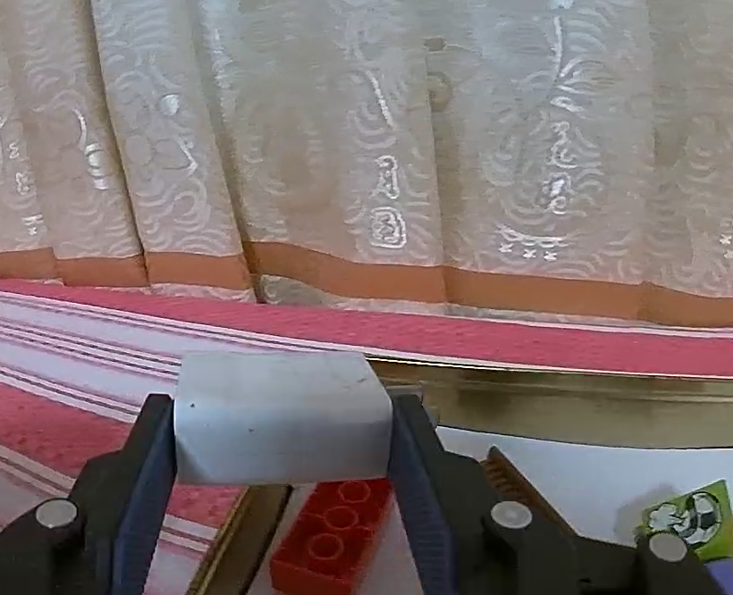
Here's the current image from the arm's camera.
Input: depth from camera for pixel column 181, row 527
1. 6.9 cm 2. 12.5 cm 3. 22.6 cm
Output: 3
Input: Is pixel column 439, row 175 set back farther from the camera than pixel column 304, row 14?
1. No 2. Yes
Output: 2
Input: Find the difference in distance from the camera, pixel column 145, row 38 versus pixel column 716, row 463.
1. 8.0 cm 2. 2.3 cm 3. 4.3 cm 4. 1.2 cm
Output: 1
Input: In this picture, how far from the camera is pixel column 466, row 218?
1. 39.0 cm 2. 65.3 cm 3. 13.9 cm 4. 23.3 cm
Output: 1
